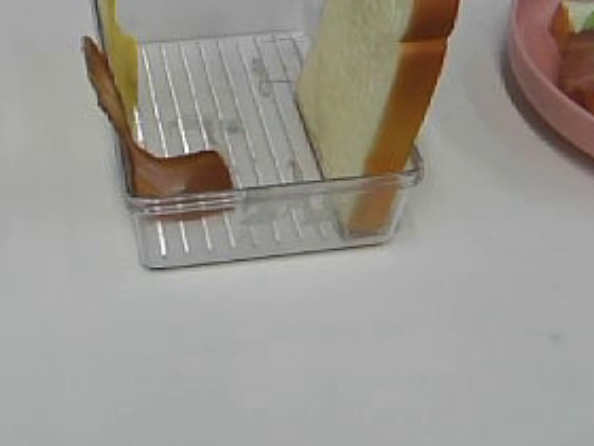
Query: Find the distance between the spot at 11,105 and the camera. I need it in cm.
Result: Its depth is about 54.8 centimeters.
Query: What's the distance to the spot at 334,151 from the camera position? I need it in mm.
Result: Estimated at 513 millimeters.
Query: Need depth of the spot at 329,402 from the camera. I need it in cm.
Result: The camera is 43.4 centimeters from the spot at 329,402.
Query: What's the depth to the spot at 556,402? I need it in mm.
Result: I'd say 445 millimeters.
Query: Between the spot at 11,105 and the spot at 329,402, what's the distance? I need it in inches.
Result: That's roughly 9.6 inches.
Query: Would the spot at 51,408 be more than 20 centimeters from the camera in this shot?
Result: yes
